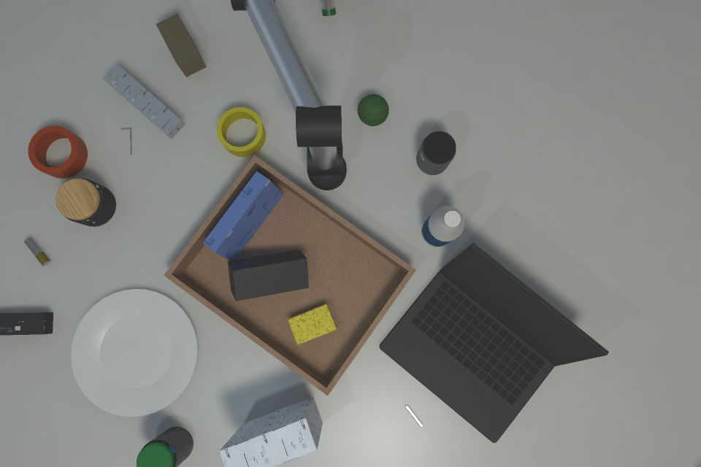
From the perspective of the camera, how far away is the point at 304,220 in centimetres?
126.3

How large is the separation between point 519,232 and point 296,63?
0.61 m

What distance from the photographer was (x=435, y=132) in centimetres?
118.1

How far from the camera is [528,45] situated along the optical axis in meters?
1.31

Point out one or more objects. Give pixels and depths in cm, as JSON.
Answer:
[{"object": "jar", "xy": [85, 202], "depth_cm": 117.4}]

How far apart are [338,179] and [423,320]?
1.122ft

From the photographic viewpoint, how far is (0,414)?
121.6 cm

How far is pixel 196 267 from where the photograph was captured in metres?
1.25

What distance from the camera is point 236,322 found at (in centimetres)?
116.6

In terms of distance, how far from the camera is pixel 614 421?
1220mm

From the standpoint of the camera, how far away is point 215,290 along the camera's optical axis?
1.25 m

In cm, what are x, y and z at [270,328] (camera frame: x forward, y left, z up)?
(123.6, 16.6, -19.8)

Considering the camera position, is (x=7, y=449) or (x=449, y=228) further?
(x=7, y=449)

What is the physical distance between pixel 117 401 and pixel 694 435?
1.18 meters

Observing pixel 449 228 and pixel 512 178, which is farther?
pixel 512 178

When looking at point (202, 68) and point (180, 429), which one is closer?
point (180, 429)

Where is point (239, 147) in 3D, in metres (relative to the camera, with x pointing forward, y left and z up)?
(1.235, 0.230, 0.178)

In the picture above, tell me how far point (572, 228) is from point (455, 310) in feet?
1.01
